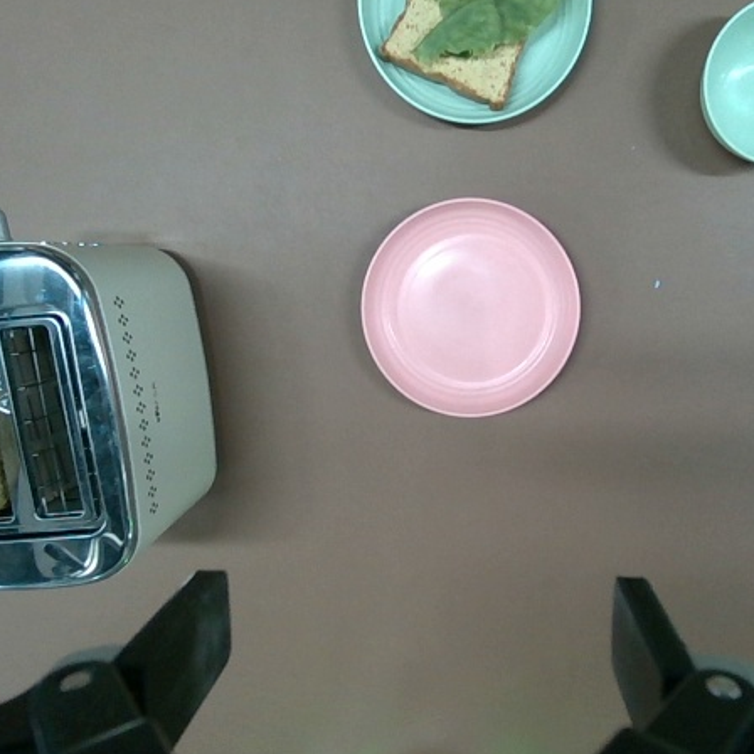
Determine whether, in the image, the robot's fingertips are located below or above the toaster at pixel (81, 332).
below
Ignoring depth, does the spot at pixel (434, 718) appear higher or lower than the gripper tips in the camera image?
lower
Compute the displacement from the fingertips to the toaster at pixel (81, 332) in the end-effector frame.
left: 253 millimetres, up: 60 millimetres and forward: 288 millimetres
